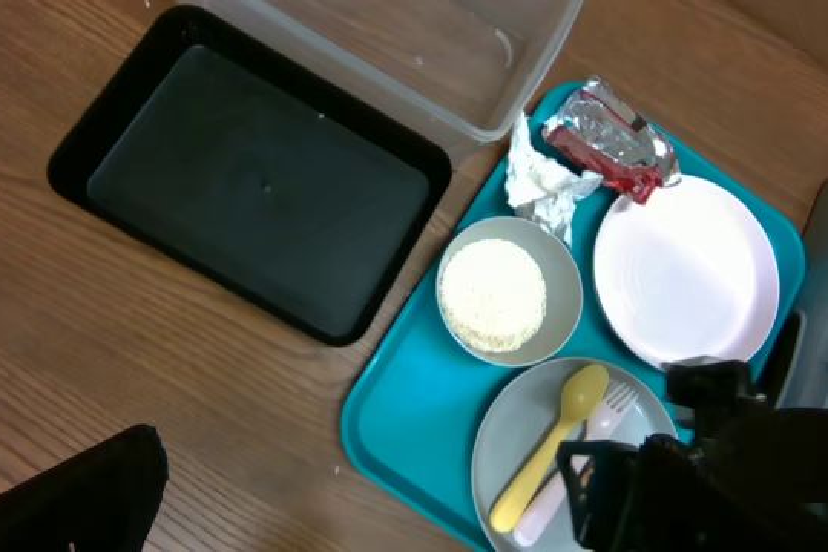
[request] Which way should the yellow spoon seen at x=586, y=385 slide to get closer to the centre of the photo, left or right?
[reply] left
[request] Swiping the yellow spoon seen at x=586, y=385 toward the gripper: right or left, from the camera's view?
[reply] left
